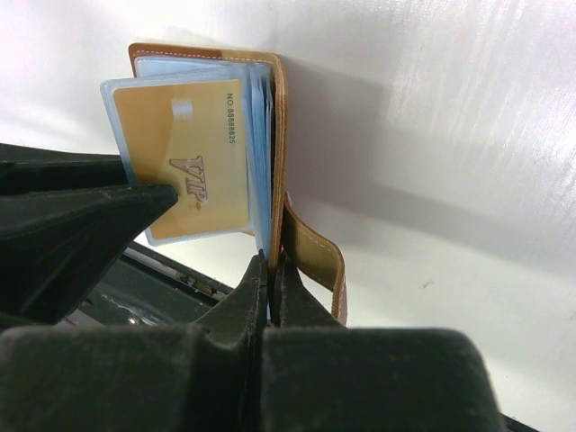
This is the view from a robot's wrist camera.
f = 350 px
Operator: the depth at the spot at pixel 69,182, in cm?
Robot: I'd say 15.0 cm.
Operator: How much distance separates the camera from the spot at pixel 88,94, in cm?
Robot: Maybe 22.6 cm.
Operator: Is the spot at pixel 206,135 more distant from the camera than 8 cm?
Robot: Yep
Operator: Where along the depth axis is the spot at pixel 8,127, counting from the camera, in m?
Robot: The depth is 0.295 m.
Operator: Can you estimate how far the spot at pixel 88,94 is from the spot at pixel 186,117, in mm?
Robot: The distance is about 116 mm.
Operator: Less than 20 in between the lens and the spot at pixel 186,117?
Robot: Yep
